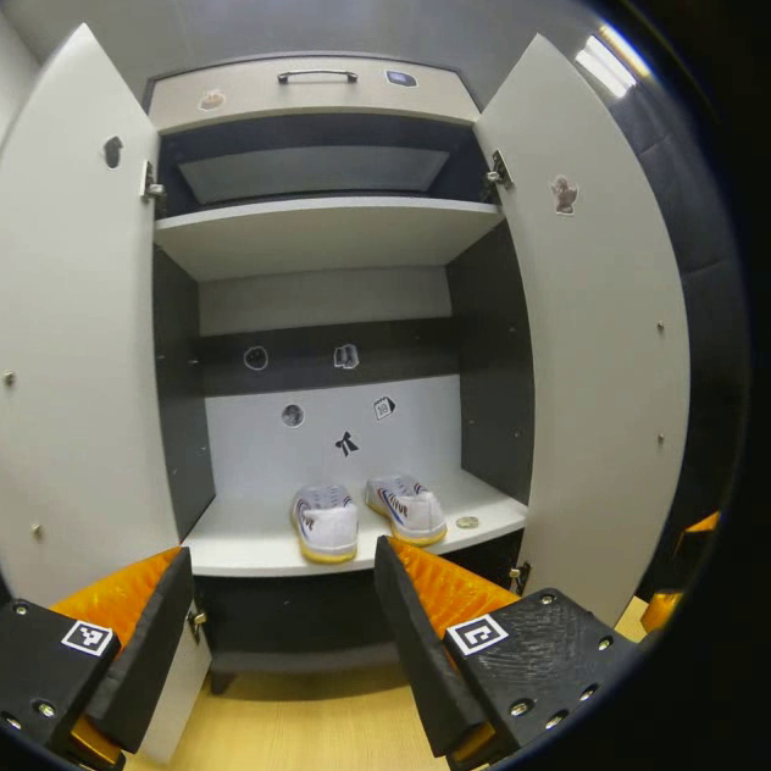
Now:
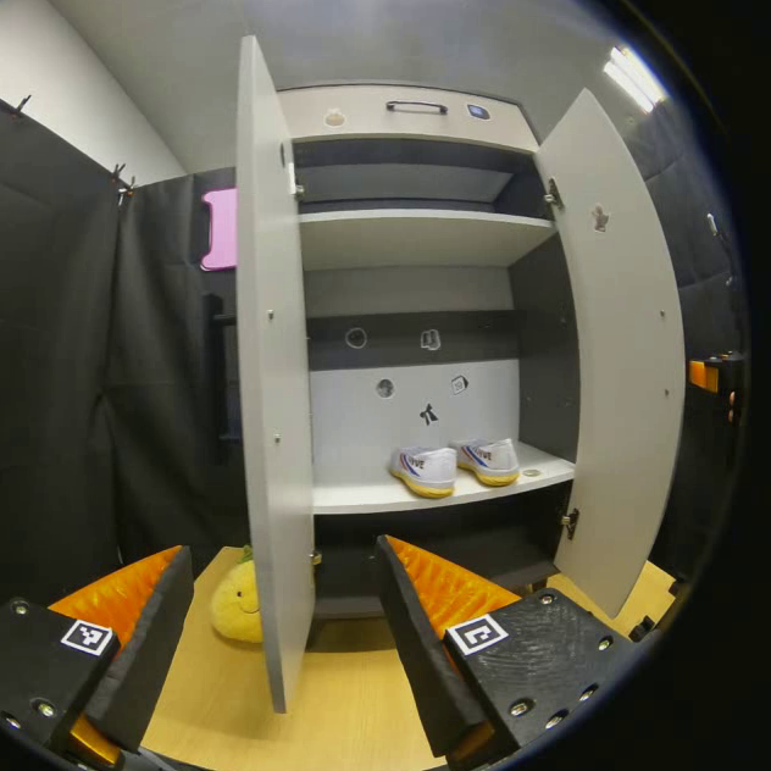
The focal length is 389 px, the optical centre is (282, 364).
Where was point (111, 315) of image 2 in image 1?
hidden
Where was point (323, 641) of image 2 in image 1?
[235, 690]
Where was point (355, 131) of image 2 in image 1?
[237, 111]
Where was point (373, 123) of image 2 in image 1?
[261, 100]
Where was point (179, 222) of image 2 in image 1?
hidden
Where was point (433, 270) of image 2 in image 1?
[351, 273]
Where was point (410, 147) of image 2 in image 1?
[311, 125]
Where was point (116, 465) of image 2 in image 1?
hidden
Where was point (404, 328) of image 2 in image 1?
[314, 344]
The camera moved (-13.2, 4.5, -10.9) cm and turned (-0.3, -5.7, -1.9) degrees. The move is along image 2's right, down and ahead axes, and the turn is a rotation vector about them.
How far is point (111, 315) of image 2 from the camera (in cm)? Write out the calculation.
Match in image 1: hidden, so can't triangulate
Depth by eye ≈ 121.0 cm
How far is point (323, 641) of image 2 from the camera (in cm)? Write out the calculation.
Match in image 1: (235, 690)
Lens distortion: too large to triangulate
Depth by eye ≈ 57.6 cm
